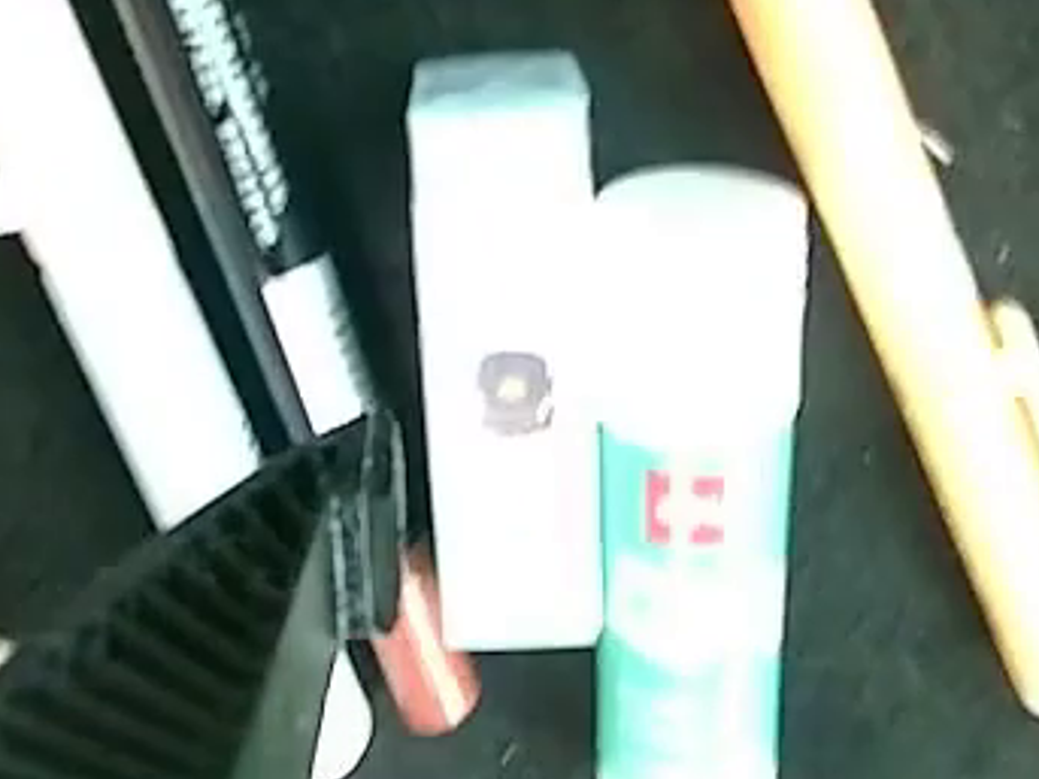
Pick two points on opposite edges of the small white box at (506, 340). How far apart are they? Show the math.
Physical span ≈ 6.2 cm
Endpoints: (496, 54), (518, 651)
Span in the image = √((518 - 496)² + (651 - 54)²) = 597 px
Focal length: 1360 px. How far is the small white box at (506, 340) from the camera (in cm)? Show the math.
Distance = focal length · physical span / span in the image = 1360 · 6.2 / 597 = 14.1 cm
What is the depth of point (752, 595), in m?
0.140
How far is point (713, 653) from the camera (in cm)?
14.1
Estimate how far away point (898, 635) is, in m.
0.168
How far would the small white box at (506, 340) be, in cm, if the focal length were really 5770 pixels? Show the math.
Distance = focal length · physical span / span in the image = 5770 · 6.2 / 597 = 59.9 cm
